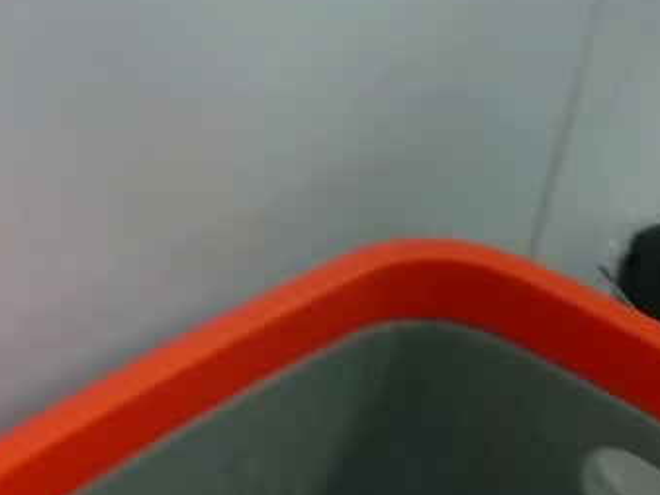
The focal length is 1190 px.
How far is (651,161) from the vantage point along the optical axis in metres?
0.59

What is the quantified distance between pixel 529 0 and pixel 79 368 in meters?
0.20

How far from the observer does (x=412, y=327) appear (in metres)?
0.35

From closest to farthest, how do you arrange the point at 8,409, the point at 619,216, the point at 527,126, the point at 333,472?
the point at 8,409 → the point at 333,472 → the point at 527,126 → the point at 619,216

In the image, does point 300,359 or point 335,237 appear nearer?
point 300,359

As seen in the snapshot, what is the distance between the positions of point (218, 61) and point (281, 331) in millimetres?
73

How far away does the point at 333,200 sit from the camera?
1.242 ft

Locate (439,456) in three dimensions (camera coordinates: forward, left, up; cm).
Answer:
(37.4, -3.3, -6.4)

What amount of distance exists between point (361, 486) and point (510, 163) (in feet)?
0.48

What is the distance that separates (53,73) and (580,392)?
0.17 m

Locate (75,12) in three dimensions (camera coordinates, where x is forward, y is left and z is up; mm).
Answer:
(254, 55, 51)

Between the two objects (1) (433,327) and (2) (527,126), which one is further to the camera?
(2) (527,126)

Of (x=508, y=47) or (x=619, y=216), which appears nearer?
(x=508, y=47)

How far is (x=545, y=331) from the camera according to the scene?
1.107 ft

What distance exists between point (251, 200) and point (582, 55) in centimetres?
18.4

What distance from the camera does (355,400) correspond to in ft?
1.17

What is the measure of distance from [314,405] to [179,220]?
68 mm

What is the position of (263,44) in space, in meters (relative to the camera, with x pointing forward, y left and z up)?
(0.309, 0.017, 0.053)

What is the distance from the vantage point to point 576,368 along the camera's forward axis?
338mm

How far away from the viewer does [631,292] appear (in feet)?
1.50

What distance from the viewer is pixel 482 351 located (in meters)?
0.35

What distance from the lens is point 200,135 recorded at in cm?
30.9

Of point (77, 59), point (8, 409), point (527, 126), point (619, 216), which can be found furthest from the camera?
point (619, 216)
